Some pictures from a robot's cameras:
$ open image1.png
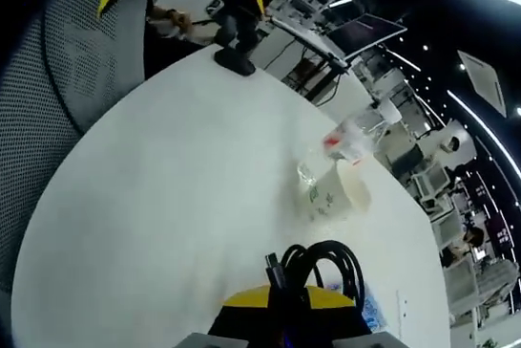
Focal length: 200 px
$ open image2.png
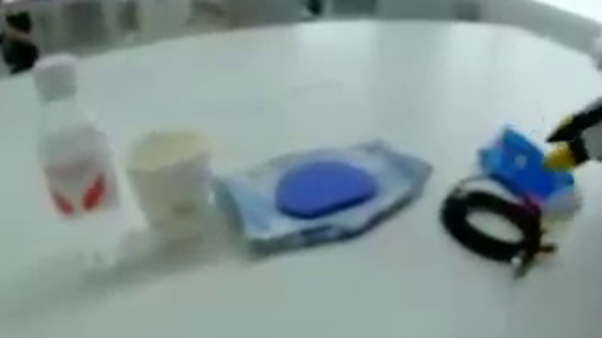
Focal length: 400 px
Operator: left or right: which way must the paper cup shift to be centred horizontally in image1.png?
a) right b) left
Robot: b
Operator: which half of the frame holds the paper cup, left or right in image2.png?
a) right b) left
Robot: b
